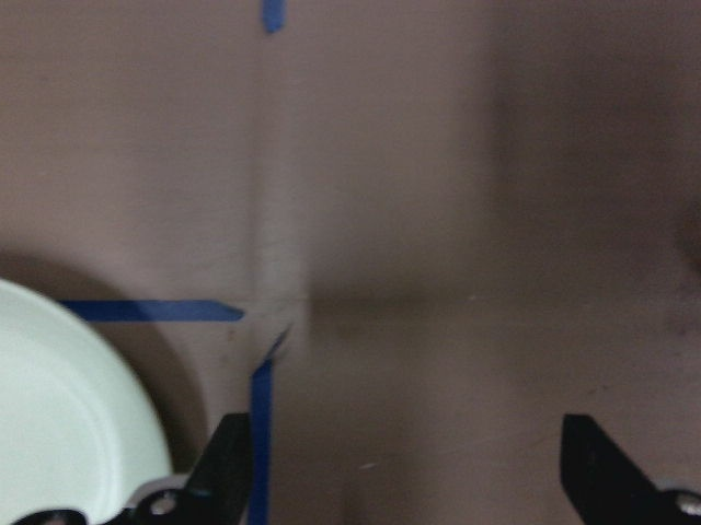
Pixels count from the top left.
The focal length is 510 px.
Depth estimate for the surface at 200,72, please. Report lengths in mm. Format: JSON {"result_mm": 218}
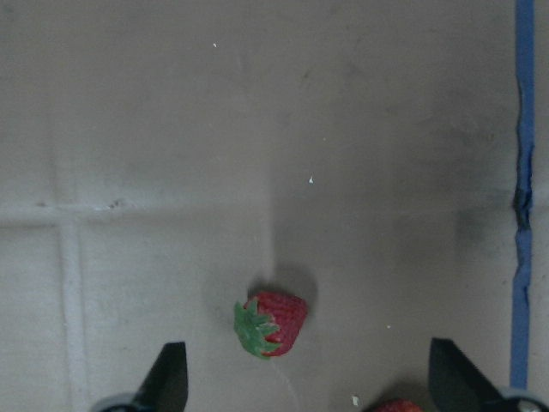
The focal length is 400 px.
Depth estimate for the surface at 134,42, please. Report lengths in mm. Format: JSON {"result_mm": 196}
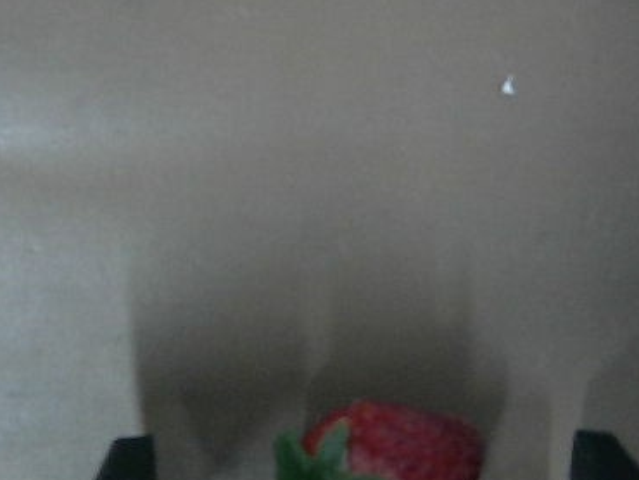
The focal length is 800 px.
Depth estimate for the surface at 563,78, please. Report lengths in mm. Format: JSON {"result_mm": 143}
